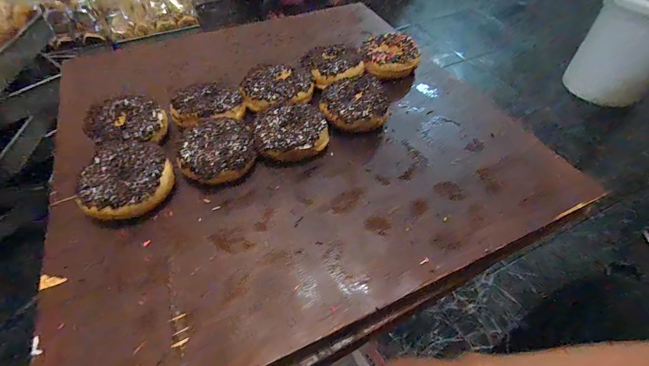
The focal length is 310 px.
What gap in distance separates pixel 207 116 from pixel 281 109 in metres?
0.095

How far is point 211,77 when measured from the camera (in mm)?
1685

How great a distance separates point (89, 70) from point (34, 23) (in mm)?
840

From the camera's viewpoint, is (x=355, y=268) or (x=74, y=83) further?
(x=74, y=83)

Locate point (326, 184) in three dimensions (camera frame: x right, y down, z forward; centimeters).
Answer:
(0.3, 0.2, 36.9)

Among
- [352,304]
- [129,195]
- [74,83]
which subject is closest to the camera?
[352,304]

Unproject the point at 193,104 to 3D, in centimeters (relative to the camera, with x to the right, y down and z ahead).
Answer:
(-16.8, -10.1, 40.5)

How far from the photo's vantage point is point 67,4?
53.77 inches

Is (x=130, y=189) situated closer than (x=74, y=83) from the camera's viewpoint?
Yes

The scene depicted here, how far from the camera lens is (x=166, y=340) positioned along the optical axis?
0.873ft

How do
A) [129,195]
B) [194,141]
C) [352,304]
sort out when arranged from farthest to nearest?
[194,141] > [129,195] > [352,304]

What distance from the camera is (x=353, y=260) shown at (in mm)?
309

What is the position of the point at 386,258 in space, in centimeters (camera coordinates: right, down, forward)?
(6.3, 7.6, 31.6)

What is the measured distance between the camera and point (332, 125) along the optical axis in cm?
40.2

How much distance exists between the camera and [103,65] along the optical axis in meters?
1.502

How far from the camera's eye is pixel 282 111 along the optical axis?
1.305ft

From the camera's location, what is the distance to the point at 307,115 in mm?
392

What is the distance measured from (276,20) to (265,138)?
1.471 m

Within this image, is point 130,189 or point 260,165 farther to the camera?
point 260,165

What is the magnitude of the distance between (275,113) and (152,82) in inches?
59.81

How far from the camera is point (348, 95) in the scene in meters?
0.419

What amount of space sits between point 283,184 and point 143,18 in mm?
1572

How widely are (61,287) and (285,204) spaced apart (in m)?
0.225
